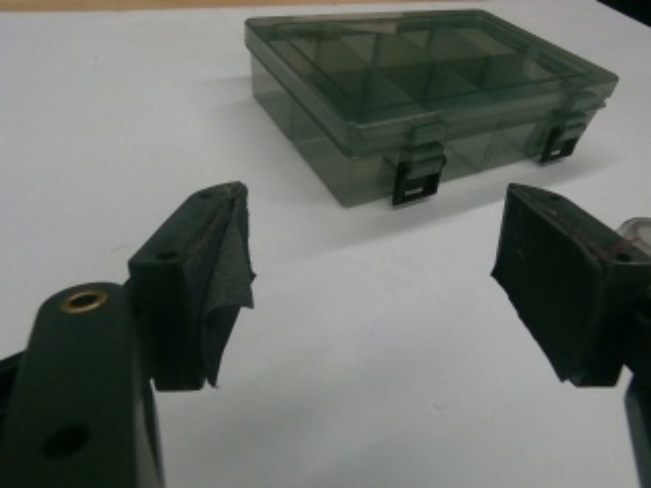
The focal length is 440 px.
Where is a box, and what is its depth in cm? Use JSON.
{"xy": [466, 114], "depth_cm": 22.2}
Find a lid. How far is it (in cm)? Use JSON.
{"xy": [479, 55], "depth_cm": 29.6}
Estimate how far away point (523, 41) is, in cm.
31.2
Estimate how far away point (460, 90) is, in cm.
25.7
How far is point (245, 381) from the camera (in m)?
0.152
